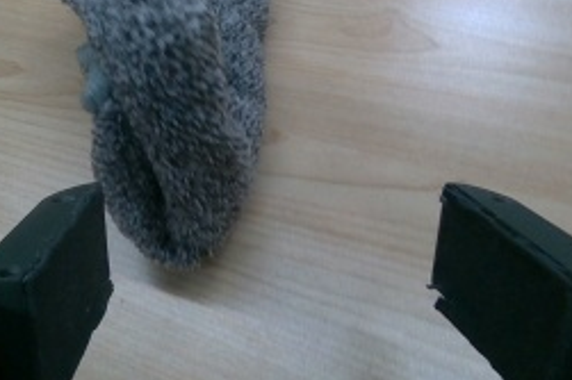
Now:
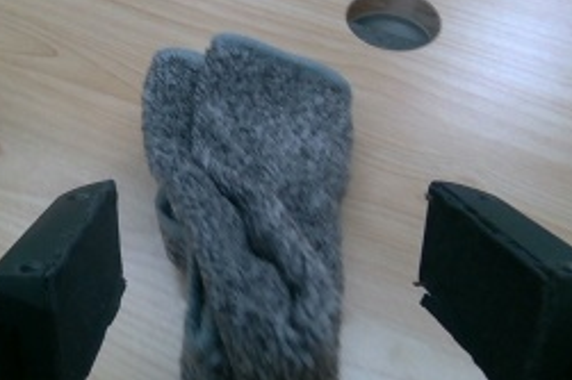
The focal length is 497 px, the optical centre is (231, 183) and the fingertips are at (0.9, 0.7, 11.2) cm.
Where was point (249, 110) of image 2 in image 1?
out of view
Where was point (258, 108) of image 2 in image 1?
out of view
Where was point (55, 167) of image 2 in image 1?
out of view
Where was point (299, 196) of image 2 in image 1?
[209, 12]
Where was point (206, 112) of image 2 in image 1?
out of view
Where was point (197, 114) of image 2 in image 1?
out of view
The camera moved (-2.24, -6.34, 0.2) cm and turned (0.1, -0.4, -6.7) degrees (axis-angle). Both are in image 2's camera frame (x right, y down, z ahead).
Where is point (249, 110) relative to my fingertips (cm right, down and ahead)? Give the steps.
Same point in image 1: out of view, so can't triangulate
Estimated depth ≈ 18.1 cm
Right of the camera = (x − centre x) × depth / focal length = (249 − 231) × 18.1 / 497 = 0.7 cm
Down from the camera = (y − centre y) × depth / focal length = (110 − 183) × 18.1 / 497 = -2.7 cm
From the fingertips = (right, down, depth) − fingertips = (0.7, -2.7, 18.1) − (0.9, 0.7, 11.2) = (-0.2, -3.4, 6.9) cm
Between the fingers? no
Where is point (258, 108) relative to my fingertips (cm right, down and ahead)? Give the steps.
Same point in image 1: out of view, so can't triangulate
Estimated depth ≈ 18.2 cm
Right of the camera = (x − centre x) × depth / focal length = (258 − 231) × 18.2 / 497 = 1.0 cm
Down from the camera = (y − centre y) × depth / focal length = (108 − 183) × 18.2 / 497 = -2.7 cm
From the fingertips = (right, down, depth) − fingertips = (1.0, -2.7, 18.2) − (0.9, 0.7, 11.2) = (0.1, -3.4, 7.0) cm
Between the fingers? no
